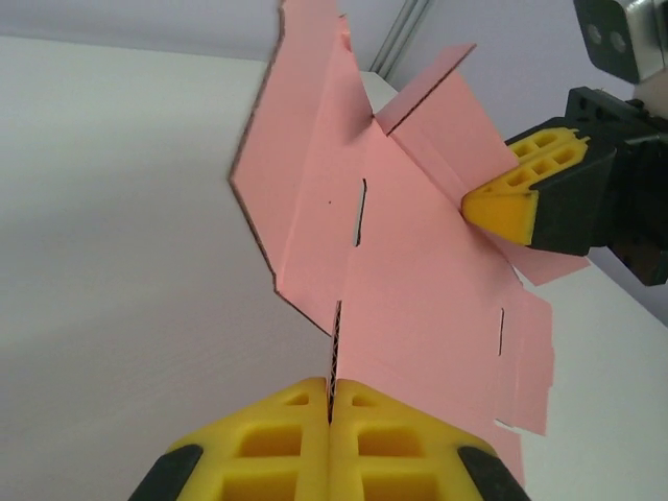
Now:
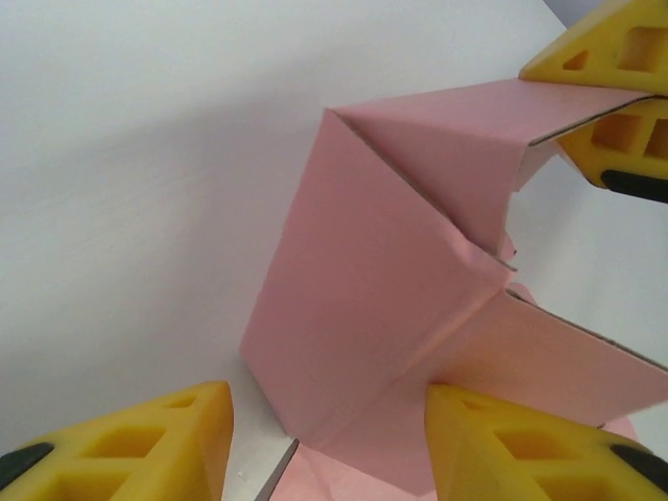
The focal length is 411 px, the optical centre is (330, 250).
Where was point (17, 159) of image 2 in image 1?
[148, 337]
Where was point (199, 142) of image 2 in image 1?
[255, 324]
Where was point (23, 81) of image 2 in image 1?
[157, 289]
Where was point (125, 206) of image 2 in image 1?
[205, 367]
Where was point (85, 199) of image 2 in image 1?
[182, 363]
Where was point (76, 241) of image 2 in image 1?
[175, 390]
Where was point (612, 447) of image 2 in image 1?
on the gripper
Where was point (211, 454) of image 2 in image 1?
on the gripper
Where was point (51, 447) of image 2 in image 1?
on the gripper
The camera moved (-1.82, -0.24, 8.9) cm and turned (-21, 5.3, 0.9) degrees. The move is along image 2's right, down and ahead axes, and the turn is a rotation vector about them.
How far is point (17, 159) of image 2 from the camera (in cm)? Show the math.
Same point in image 1: (148, 337)
Lens distortion: small
With the camera's turn undone = (148, 337) rotated by (21, -5.3, -0.9) degrees = (103, 188)
Disparity in x = 103 - 17 = 86 px
Pixels from centre = 103 - 330 = -227 px
Depth = (focal length × move right - pixels from centre × move ahead) / disparity = (411 × (-1.82) - (-227) × 8.9) / 86 = (-748.02 - (-2020.3)) / 86 = 1272.28 / 86 = 14.8 cm
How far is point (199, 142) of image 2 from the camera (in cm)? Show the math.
Same point in image 1: (255, 324)
Lens distortion: small
With the camera's turn undone = (255, 324) rotated by (21, -5.3, -0.9) degrees = (214, 173)
Disparity in y = 173 - 142 = 31 px
Pixels from centre = 173 - 250 = -77 px
Depth = (focal length × move down - pixels from centre × move ahead) / disparity = (411 × (-0.24) - (-77) × 8.9) / 31 = (-98.64 - (-685.3)) / 31 = 586.66 / 31 = 18.9 cm
